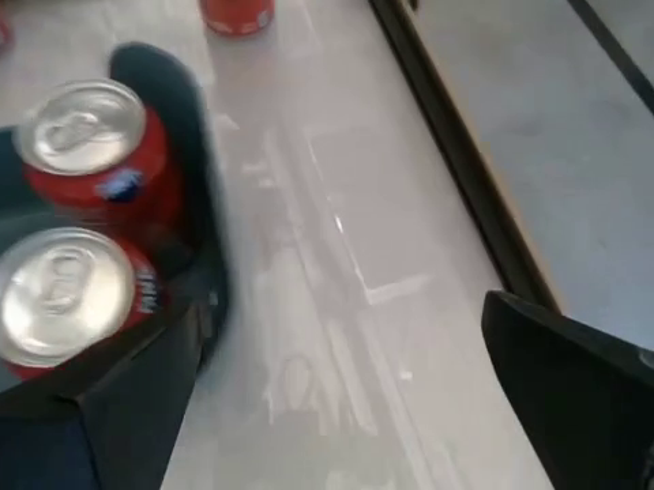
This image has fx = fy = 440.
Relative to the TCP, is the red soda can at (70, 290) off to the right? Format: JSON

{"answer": false}

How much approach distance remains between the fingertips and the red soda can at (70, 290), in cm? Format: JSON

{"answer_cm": 6}

